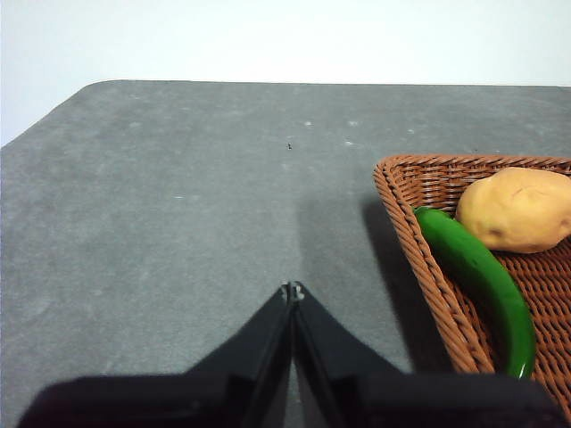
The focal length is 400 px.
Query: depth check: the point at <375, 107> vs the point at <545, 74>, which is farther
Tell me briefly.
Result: The point at <545, 74>, it's more distant.
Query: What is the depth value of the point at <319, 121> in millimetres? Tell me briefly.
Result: Its depth is about 572 millimetres.
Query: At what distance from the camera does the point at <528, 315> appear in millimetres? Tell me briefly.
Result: Around 235 millimetres.
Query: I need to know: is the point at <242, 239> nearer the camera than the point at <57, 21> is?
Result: yes
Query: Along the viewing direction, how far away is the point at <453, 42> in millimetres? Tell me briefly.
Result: Approximately 692 millimetres.
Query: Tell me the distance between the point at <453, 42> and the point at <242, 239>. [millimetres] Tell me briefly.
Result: About 565 millimetres.
